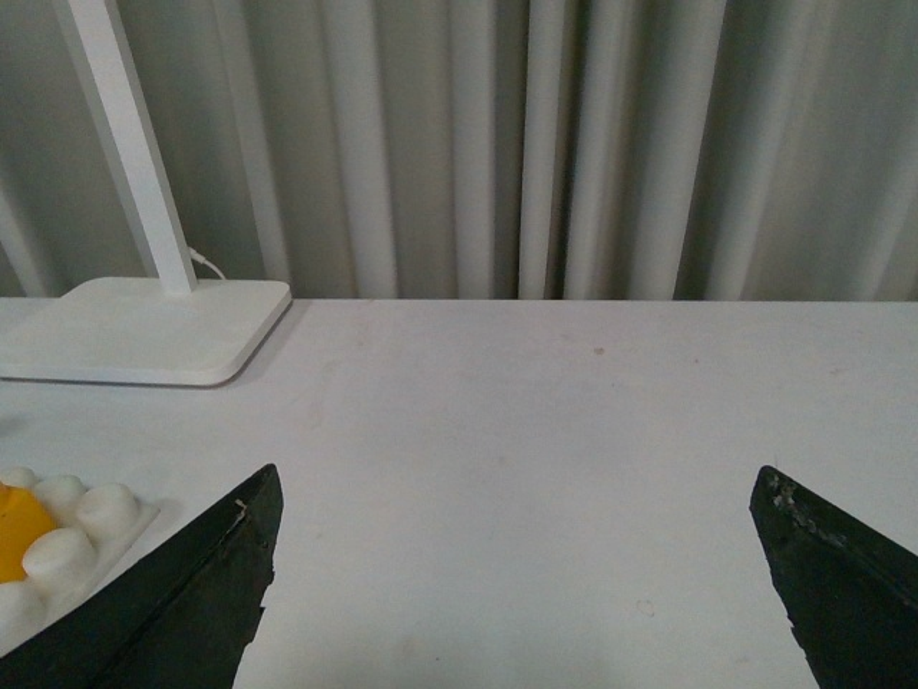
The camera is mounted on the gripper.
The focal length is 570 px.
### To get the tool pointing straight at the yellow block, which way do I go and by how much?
I'd say 8.5in to the left and 5.3in down.

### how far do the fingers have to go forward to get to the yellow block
4.6in or so.

